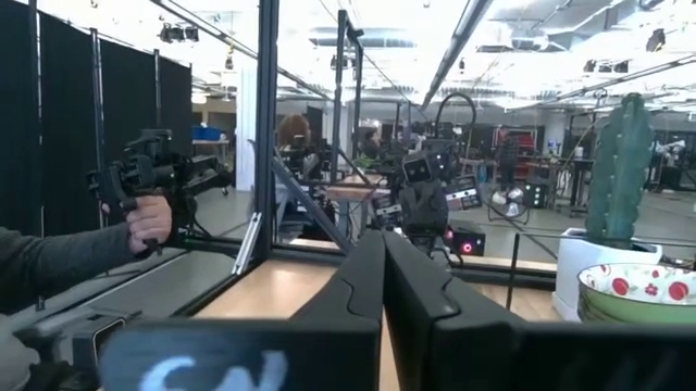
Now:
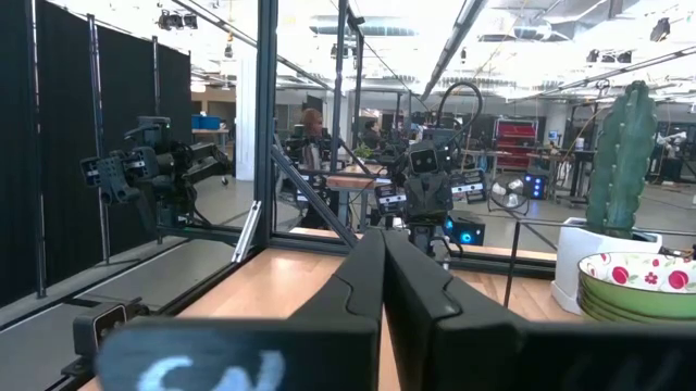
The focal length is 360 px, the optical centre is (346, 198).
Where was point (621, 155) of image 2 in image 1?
[619, 166]
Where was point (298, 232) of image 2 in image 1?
[298, 244]
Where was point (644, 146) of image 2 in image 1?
[641, 156]
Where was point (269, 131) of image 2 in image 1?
[269, 143]
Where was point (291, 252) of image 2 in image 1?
[292, 264]
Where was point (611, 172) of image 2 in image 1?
[610, 182]
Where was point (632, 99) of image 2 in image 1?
[628, 110]
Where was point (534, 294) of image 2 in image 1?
[535, 305]
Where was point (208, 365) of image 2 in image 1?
on the gripper
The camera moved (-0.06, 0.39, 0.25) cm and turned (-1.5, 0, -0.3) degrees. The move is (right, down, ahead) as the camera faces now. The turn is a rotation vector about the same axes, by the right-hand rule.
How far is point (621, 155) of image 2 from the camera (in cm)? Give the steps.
Match in image 1: (619, 166)
Lens distortion: small
Without the rotation = (619, 166) rotated by (1.5, 0, 0.3) degrees = (620, 158)
Shift in y = 158 - 155 = 3 px, too small to triangulate
Depth ≈ 58.2 cm
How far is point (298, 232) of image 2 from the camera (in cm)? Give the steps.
Match in image 1: (298, 244)
Lens distortion: small
Without the rotation = (298, 244) rotated by (1.5, 0, 0.3) degrees = (298, 234)
Shift in y = 234 - 232 = 2 px, too small to triangulate
Depth ≈ 99.2 cm
